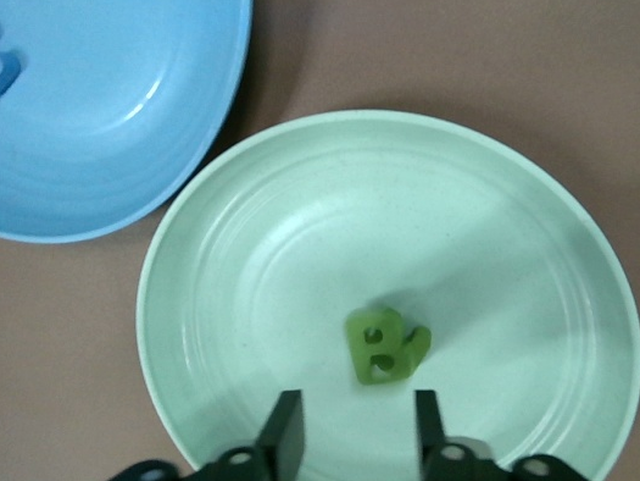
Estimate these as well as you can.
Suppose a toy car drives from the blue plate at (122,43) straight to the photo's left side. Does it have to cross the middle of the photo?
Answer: no
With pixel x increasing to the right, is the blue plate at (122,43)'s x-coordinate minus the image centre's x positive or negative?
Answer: negative
